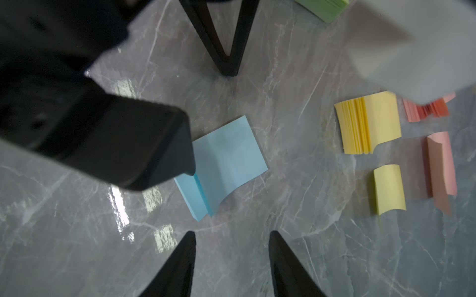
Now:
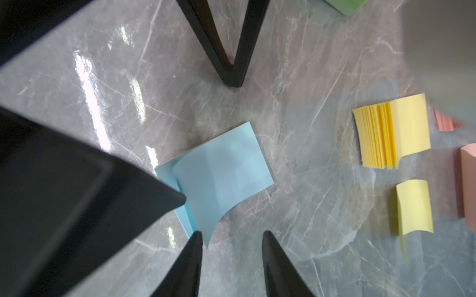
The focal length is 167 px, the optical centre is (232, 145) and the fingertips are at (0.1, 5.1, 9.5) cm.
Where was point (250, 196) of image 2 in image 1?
[247, 182]
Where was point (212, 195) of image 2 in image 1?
[214, 180]
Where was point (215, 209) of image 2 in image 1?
[217, 193]
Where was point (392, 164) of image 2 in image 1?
[368, 150]
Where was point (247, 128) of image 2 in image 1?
[243, 121]
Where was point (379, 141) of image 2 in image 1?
[357, 130]
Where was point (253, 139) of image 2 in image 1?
[249, 131]
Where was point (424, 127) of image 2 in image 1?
[396, 119]
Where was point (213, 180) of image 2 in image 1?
[214, 167]
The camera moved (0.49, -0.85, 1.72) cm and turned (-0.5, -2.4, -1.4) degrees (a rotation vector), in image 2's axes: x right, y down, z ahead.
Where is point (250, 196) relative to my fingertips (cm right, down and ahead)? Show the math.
Match in image 1: (247, 182)
Lens distortion: small
Without the rotation = (247, 182) rotated by (0.5, 2.4, 1.4) degrees = (253, 181)
Shift in y = 181 − 196 = -15 px
Pixels from centre = 181 − 145 = 36 px
Depth = (focal length × move down − pixels from centre × move ahead) ÷ shift = (167 × (-0.85) − 36 × 1.72) ÷ (-15) = (-141.95 − 61.92) ÷ (-15) = -203.87 ÷ (-15) = 13.6 cm
Right of the camera ≈ 1.4 cm
Down from the camera ≈ 3.9 cm
Offset = (right, down, depth) − fingertips = (1.4, 3.9, 13.6) − (0.1, 5.1, 9.5) = (1.3, -1.2, 4.1) cm
Would the fingertips close on that exact spot? no
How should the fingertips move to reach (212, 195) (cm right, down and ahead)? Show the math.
Match in image 1: (214, 180)
Lens distortion: small
Without the rotation = (214, 180) rotated by (0.5, 2.4, 1.4) degrees = (220, 178)
Shift in y = 178 − 195 = -17 px
Pixels from centre = 178 − 145 = 33 px
Depth = (focal length × move down − pixels from centre × move ahead) ÷ shift = (167 × (-0.85) − 33 × 1.72) ÷ (-17) = (-141.95 − 56.76) ÷ (-17) = -198.71 ÷ (-17) = 11.7 cm
Right of the camera ≈ -1.4 cm
Down from the camera ≈ 3.3 cm
Offset = (right, down, depth) − fingertips = (-1.4, 3.3, 11.7) − (0.1, 5.1, 9.5) = (-1.5, -1.8, 2.2) cm
Would the fingertips close on that exact spot? no
